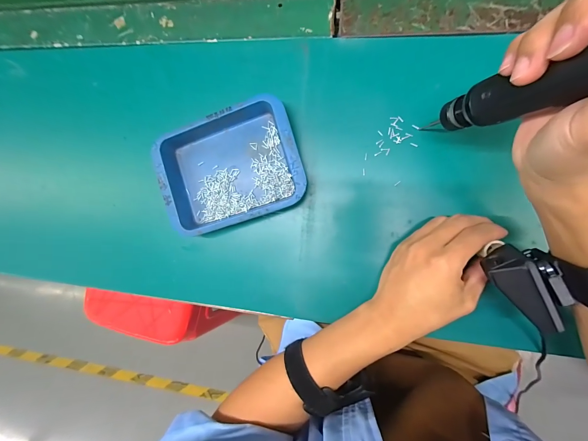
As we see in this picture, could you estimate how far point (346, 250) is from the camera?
0.987 feet

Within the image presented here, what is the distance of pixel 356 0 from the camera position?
0.29 metres

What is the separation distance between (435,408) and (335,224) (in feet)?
0.75

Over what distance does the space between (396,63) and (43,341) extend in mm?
1657

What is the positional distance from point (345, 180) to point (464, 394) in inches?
11.34

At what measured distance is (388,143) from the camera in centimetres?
28.9

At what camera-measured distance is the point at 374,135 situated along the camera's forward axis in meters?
0.29

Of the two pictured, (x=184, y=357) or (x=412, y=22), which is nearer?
(x=412, y=22)

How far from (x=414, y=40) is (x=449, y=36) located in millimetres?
33

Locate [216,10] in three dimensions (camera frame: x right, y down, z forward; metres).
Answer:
(-0.090, -0.246, 0.323)

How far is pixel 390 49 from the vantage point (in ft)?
0.94

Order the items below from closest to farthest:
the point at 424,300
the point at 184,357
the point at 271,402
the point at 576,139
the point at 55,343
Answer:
1. the point at 576,139
2. the point at 424,300
3. the point at 271,402
4. the point at 55,343
5. the point at 184,357

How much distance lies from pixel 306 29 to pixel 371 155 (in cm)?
15.6

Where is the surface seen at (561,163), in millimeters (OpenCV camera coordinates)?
(143, -30, 148)

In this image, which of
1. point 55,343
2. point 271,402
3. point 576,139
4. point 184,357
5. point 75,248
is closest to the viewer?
point 576,139

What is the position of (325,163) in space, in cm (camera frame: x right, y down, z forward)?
(3.5, -6.3, 30.2)

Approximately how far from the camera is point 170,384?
1074 millimetres

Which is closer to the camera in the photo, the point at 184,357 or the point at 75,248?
the point at 75,248

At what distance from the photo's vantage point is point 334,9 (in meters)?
0.30

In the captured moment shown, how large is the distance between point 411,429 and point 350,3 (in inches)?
17.35

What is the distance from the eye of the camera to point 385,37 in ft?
0.94

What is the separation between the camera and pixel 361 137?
0.969 ft
